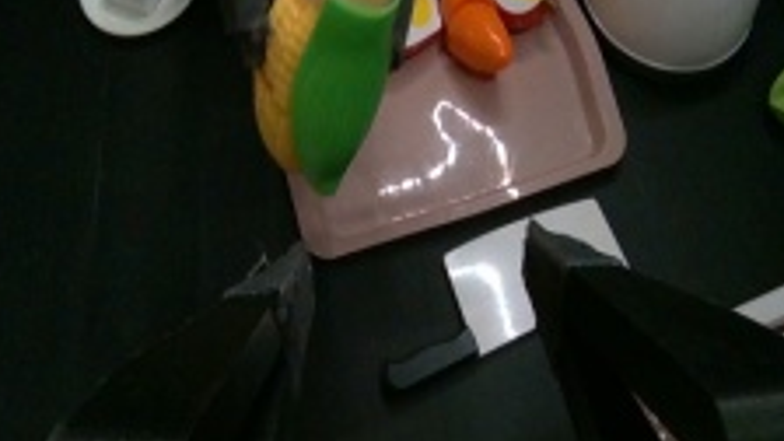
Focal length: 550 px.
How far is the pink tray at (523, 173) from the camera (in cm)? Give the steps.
Real size ≈ 21.0 cm
Edges: (296, 216), (603, 63)
Apparent size = √((603 - 296)² + (216 - 63)²) = 343 px
Distance from the camera = focal length × real size / apparent size = 550 × 21.0 / 343 = 33.7 cm
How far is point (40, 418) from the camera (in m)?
0.296
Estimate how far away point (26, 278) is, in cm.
32.7
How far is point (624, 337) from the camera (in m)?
0.094
